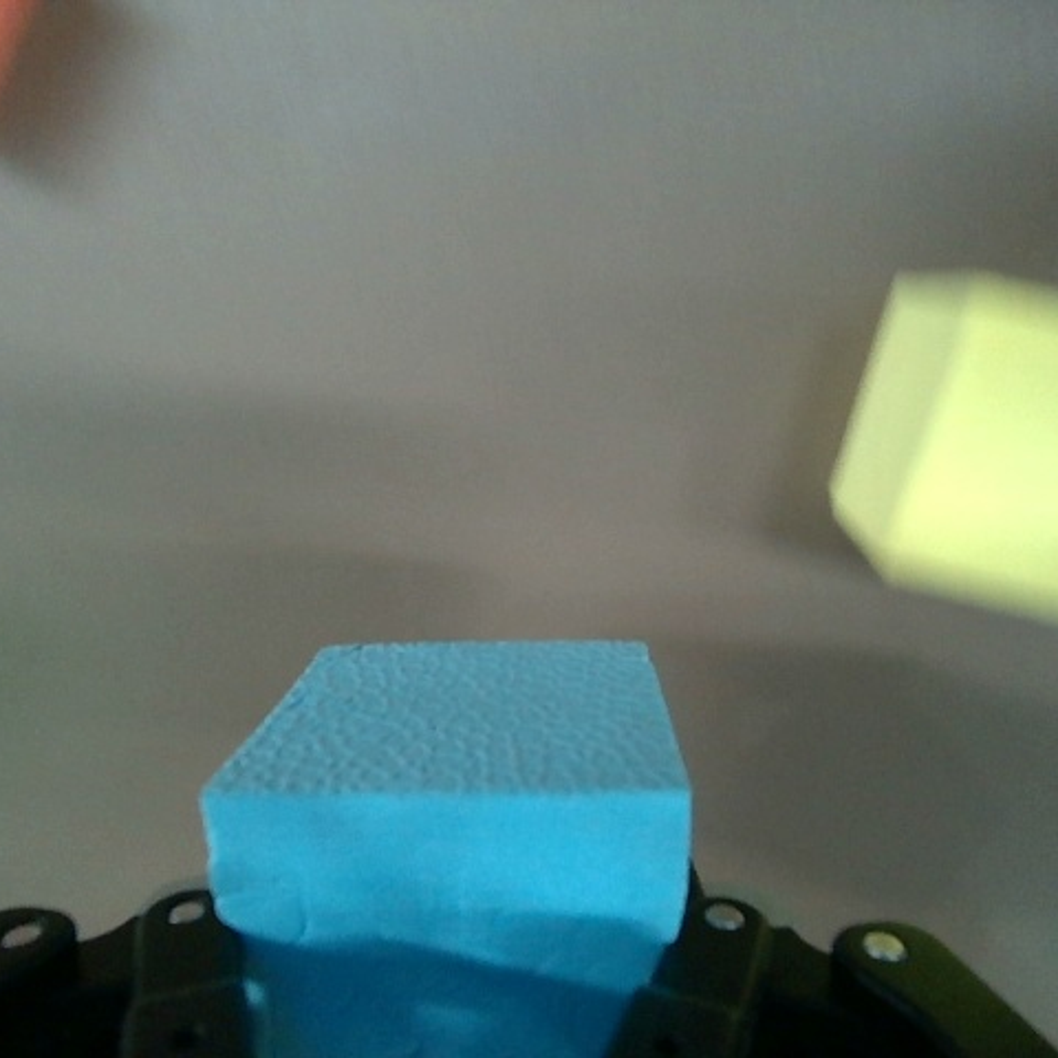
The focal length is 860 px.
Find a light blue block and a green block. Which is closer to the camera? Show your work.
Light blue block: pixel (472, 805), depth ~ 10.7 cm
Green block: pixel (1037, 430), depth ~ 18.4 cm
Comparison: 10.7 < 18.4
Closer to the camera: light blue block
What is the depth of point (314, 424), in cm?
26.3
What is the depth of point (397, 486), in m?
0.27
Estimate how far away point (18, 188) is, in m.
0.25
